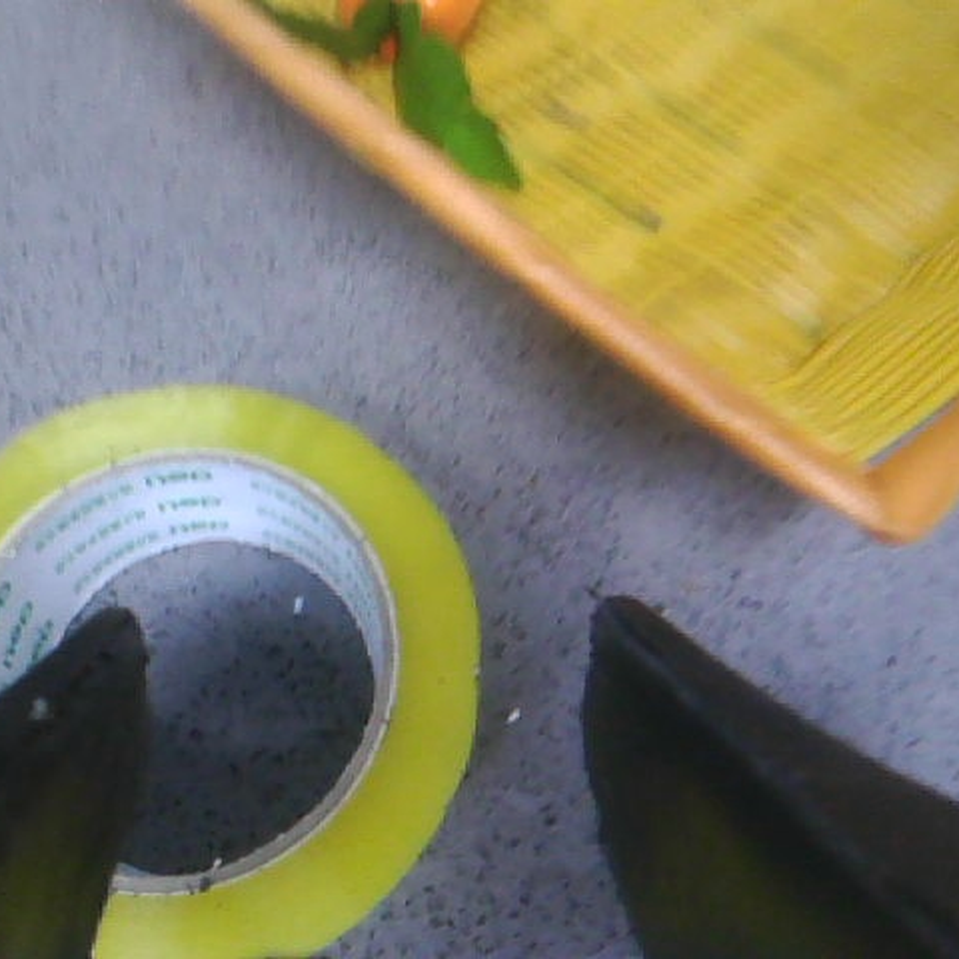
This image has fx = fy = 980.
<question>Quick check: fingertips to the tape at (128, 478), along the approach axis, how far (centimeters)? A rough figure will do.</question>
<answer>9cm in the pointing direction.</answer>
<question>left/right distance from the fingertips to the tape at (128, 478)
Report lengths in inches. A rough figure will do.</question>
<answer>It's 2in to the left.</answer>
